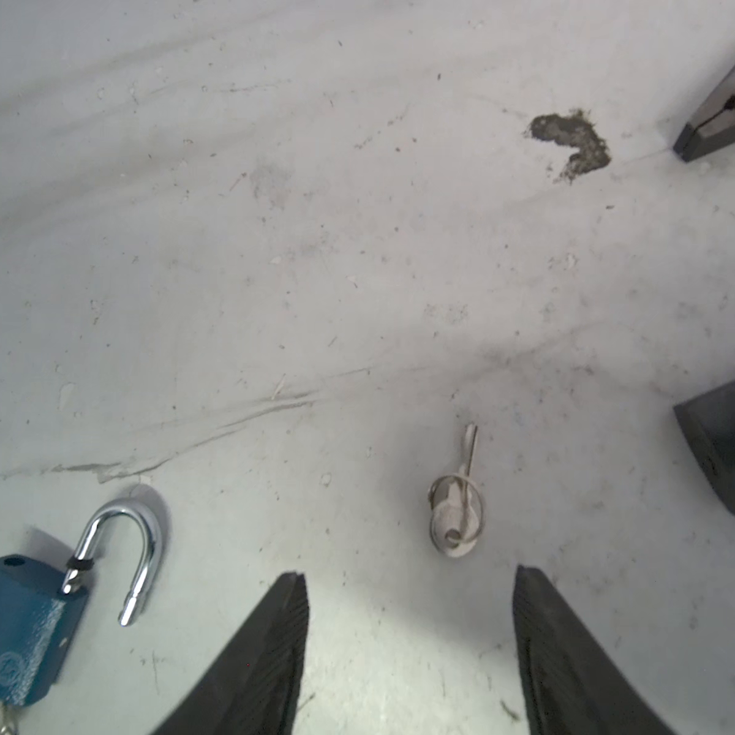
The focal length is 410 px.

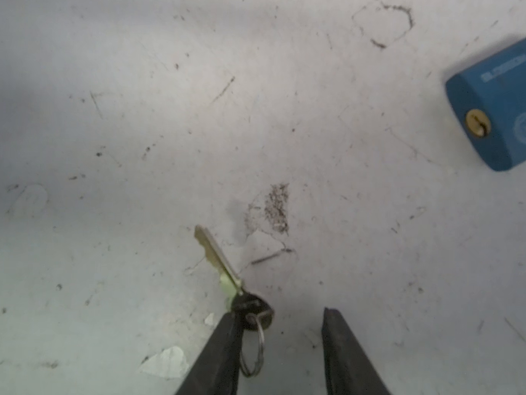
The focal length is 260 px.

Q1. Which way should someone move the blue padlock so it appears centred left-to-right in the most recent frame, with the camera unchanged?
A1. left

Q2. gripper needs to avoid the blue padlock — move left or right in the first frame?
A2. right

